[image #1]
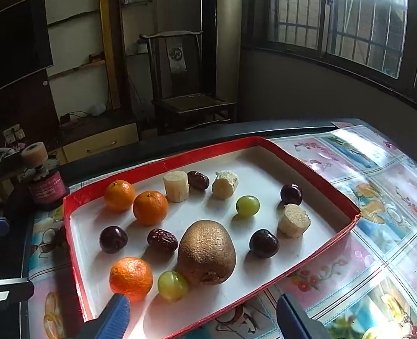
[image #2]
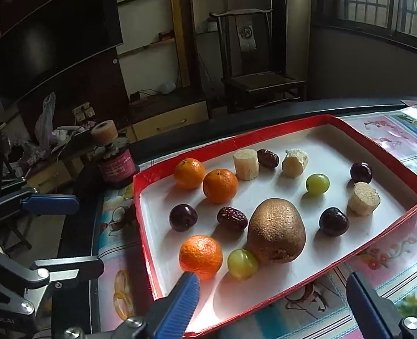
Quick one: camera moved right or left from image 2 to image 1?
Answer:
right
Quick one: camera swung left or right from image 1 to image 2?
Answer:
left
